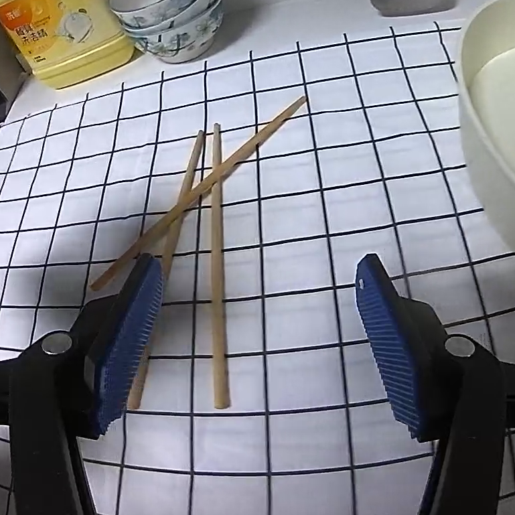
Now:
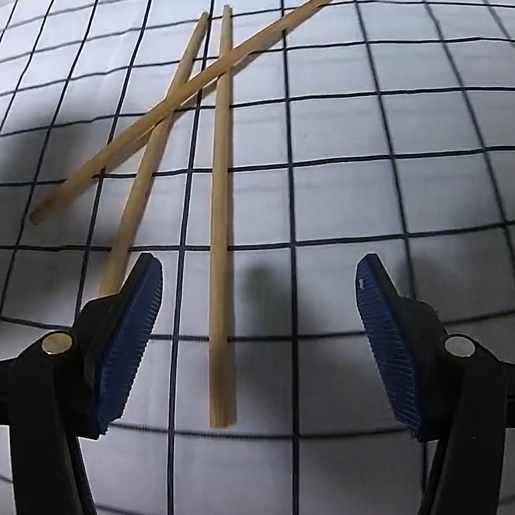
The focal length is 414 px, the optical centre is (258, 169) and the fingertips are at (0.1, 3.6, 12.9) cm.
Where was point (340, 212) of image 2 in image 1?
[292, 276]
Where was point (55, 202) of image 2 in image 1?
[108, 276]
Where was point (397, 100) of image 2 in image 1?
[334, 194]
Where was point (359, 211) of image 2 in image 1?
[304, 275]
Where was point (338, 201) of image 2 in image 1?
[291, 269]
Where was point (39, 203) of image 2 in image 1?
[96, 277]
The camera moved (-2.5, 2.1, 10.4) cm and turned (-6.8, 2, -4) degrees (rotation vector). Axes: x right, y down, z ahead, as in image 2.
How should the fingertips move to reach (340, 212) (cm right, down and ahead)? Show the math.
Match in image 1: (292, 276)
Lens distortion: small
Corrected for the turn = (292, 276) rotated by (6.8, -2, 4) degrees = (271, 226)
Parallax in x = 271 - 340 = -69 px
Pixels from centre = 271 - 258 = 13 px
Depth = (focal length * move right - pixels from centre * move ahead) / parallax = (414 * (-2.5) - 13 * 10.4) / (-69) = (-1035 - 135.2) / (-69) = -1170.2 / (-69) = 17.0 cm
Right of the camera = (x - centre x) * depth / focal length = (340 - 258) * 17.0 / 414 = 3.4 cm
Down from the camera = (y - centre y) * depth / focal length = (212 - 169) * 17.0 / 414 = 1.8 cm
From the fingertips = (right, down, depth) - fingertips = (3.4, 1.8, 17.0) - (0.1, 3.6, 12.9) = (3.3, -1.8, 4.1) cm
Would the fingertips close on that exact spot? no
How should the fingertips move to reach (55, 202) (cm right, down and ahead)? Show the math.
Match in image 1: (108, 276)
Lens distortion: large, but it has little effect on this depth
Corrected for the turn = (108, 276) rotated by (6.8, -2, 4) degrees = (90, 215)
Parallax in x = 90 - 55 = 35 px
Pixels from centre = 90 - 258 = -168 px
Depth = (focal length * move right - pixels from centre * move ahead) / parallax = (414 * (-2.5) - (-168) * 10.4) / 35 = (-1035 - (-1747.2)) / 35 = 712.2 / 35 = 20.3 cm
Right of the camera ≈ -10.9 cm
Down from the camera ≈ 1.8 cm
From the fingertips = (right, down, depth) - fingertips = (-10.9, 1.8, 20.3) - (0.1, 3.6, 12.9) = (-11.0, -1.8, 7.4) cm
Would the fingertips close on that exact spot? no
